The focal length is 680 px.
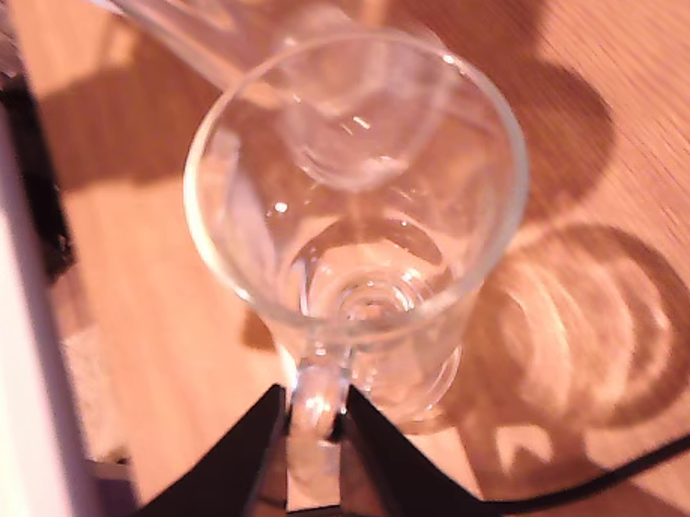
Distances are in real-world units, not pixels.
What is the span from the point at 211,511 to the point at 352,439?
0.097ft

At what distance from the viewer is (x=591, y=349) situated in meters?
0.23

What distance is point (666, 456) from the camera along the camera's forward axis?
21.2 centimetres

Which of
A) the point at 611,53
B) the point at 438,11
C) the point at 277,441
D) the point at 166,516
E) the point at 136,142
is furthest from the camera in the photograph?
the point at 136,142

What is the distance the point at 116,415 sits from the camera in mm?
284

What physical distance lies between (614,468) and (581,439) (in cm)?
1.2

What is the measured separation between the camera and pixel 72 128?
32.5 centimetres

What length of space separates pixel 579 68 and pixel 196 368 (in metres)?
0.18

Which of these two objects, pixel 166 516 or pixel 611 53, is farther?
pixel 611 53

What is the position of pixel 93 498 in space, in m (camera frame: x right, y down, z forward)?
(-0.103, 0.099, 0.276)

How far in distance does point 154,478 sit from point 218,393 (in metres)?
0.04

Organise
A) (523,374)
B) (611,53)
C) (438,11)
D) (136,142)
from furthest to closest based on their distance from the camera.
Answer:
(136,142) → (438,11) → (611,53) → (523,374)

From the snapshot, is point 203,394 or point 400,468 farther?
point 203,394

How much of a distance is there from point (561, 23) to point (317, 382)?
0.650 ft

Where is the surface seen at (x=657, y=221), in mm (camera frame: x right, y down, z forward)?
(102, -12, 231)

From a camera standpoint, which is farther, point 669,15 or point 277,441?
point 669,15

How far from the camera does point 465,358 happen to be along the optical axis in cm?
23.8

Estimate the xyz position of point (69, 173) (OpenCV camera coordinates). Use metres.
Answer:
(-0.130, -0.040, 0.318)

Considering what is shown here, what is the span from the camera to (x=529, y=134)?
253mm

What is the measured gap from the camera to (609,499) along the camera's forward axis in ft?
0.70

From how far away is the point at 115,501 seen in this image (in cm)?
28.0

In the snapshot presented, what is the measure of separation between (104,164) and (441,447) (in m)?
0.20

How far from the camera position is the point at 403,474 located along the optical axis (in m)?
0.10
